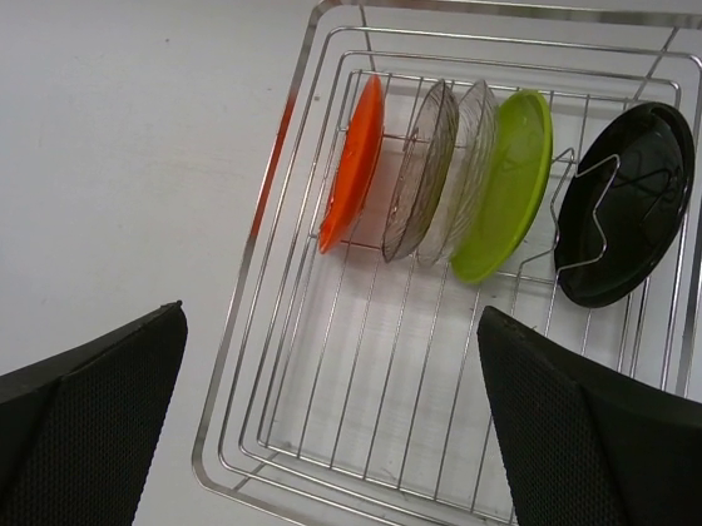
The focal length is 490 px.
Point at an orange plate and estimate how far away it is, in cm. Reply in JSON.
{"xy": [364, 137], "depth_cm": 34.0}
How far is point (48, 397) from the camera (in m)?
0.082
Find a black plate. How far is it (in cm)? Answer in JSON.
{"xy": [642, 208], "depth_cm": 32.0}
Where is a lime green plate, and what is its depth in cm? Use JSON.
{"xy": [517, 179], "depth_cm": 33.6}
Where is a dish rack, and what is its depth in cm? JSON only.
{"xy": [346, 425], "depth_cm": 44.3}
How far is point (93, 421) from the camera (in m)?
0.097
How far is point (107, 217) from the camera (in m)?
0.544
